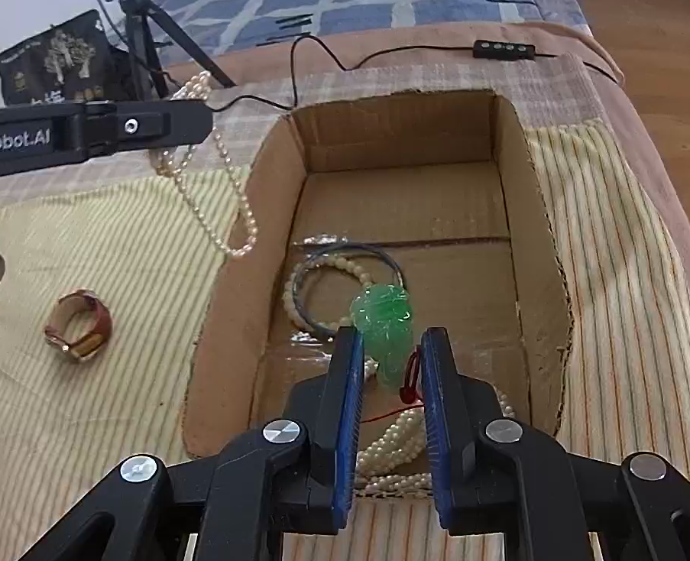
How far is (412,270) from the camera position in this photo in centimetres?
29.7

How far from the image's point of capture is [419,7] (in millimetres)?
591

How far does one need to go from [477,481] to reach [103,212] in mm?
443

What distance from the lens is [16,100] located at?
53.5 centimetres

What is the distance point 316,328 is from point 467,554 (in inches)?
6.04

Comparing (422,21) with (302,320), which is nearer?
(302,320)

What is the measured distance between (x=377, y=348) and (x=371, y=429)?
11.1 centimetres

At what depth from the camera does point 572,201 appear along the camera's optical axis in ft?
0.993

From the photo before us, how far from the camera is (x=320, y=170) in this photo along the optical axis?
371mm

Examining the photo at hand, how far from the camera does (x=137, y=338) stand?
317mm

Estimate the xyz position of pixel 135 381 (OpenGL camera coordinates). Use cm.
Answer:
(-14.3, -7.1, -29.5)

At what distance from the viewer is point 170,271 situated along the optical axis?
348mm

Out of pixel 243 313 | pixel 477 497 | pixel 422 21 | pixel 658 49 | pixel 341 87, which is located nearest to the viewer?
pixel 477 497

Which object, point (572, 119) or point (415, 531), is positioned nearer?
point (415, 531)

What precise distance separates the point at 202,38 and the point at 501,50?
0.502 m

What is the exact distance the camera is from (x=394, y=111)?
326 millimetres

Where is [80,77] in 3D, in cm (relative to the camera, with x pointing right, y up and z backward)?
(-35.6, 25.0, -50.6)

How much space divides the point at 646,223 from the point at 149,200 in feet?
1.355

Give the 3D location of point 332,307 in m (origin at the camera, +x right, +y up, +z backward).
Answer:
(-0.008, -0.017, -0.293)

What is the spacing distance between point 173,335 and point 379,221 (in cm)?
16.6

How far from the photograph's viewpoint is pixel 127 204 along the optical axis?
1.358 feet

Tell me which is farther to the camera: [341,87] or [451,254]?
[341,87]

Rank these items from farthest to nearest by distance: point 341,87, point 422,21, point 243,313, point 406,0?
1. point 406,0
2. point 422,21
3. point 341,87
4. point 243,313
